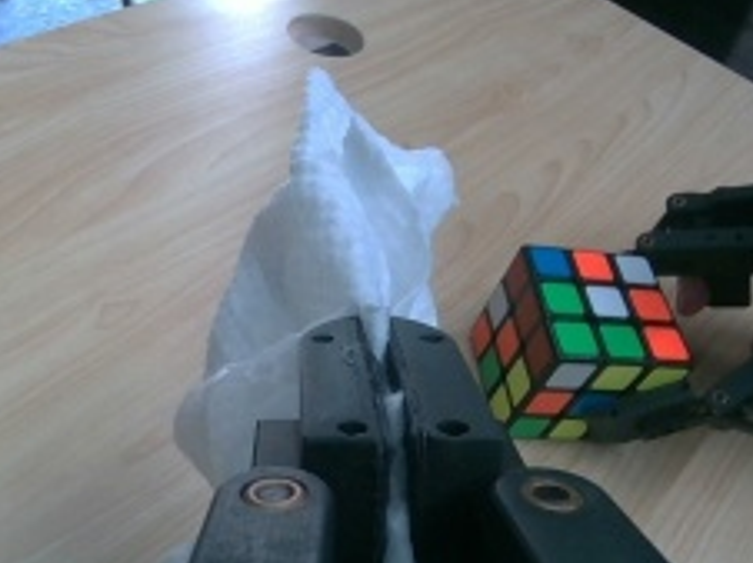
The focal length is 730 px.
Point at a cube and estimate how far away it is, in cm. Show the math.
Pixel: (574, 334)
Edge pixels: (520, 250), (609, 406)
Size in the image = sqrt((609 - 520)^2 + (406 - 250)^2) = 180 px
Physical size: about 6.9 cm
Depth = focal length * physical size / size in the image = 730 * 6.9 / 180 = 28.0 cm
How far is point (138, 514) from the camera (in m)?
0.251
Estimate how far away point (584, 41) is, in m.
0.517
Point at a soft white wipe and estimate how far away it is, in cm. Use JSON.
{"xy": [334, 258], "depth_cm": 11.0}
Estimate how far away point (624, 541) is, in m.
0.063
